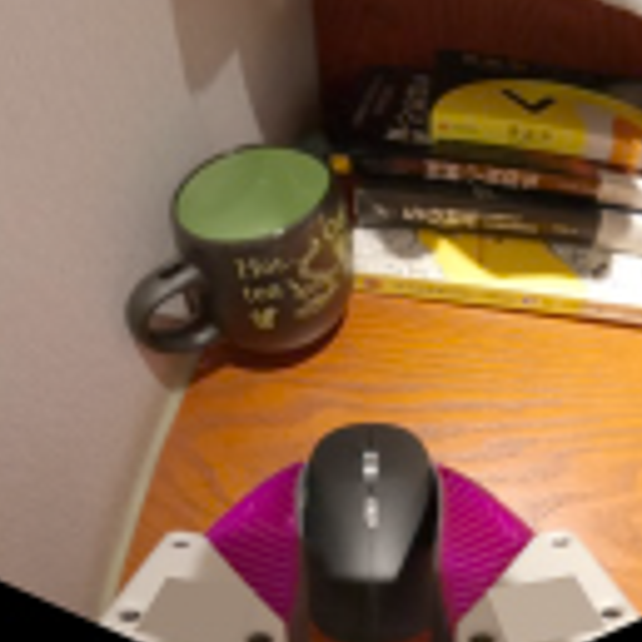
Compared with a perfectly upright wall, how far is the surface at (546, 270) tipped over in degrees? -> 83
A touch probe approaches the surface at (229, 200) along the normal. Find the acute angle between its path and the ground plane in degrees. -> 87
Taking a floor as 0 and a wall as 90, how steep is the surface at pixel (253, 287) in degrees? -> 81
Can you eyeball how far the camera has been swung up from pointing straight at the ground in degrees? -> 36
